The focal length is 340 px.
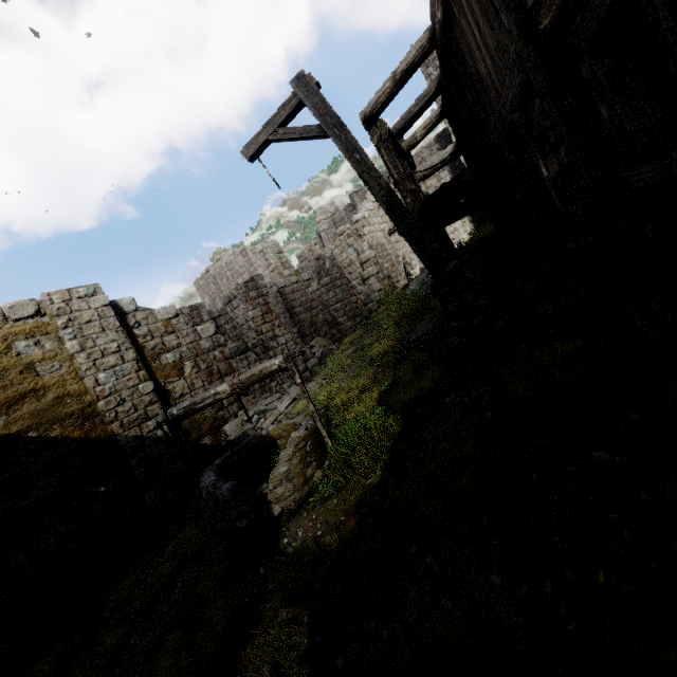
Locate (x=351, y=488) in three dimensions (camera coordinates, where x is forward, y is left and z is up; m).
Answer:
(3.99, -0.16, -1.76)

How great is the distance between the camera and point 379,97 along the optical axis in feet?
27.0

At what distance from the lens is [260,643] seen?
2678mm

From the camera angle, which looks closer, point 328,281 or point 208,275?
point 328,281

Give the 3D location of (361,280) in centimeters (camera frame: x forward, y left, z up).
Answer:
(2148, -144, 366)

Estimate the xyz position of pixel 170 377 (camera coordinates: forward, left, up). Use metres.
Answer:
(10.16, 5.03, -1.16)

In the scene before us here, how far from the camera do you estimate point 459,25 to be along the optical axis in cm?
602

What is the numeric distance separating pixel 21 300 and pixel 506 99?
11181 mm

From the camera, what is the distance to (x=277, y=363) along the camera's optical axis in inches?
214

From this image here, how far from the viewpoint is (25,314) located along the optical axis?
8.32m

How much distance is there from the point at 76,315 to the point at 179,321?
2690mm

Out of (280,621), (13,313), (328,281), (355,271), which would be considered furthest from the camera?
(355,271)

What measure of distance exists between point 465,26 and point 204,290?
30936mm

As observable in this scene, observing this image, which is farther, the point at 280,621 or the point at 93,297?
the point at 93,297

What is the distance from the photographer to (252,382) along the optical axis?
5.40 meters

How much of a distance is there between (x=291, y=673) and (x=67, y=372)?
918 cm

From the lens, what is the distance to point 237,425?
10.9 meters

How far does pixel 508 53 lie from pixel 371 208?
56.0 ft

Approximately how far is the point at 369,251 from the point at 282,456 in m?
16.3

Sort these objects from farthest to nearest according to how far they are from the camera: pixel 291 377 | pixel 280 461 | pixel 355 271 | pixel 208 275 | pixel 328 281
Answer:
pixel 208 275 > pixel 355 271 > pixel 328 281 > pixel 291 377 > pixel 280 461

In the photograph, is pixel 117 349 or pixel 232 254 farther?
pixel 232 254

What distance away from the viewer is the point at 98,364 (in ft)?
28.8

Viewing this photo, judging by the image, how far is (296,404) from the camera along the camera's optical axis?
9805 millimetres
